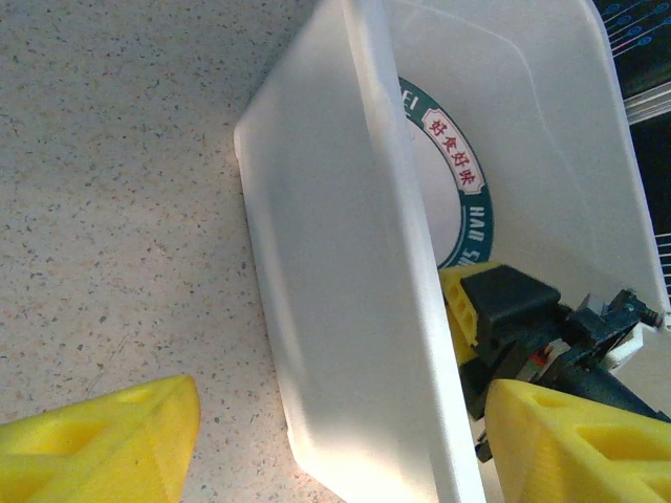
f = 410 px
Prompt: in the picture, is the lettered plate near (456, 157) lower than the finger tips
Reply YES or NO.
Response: NO

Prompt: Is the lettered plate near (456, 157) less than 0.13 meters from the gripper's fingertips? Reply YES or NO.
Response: NO

